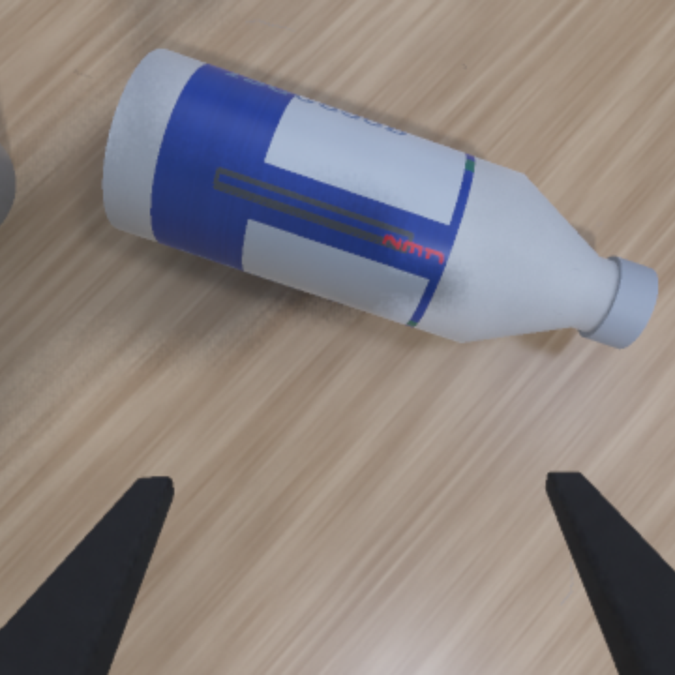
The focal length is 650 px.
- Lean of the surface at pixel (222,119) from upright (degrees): 80
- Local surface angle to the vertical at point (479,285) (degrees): 57
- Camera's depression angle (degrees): 84
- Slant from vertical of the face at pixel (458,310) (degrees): 37
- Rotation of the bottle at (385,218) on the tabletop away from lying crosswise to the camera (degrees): 18
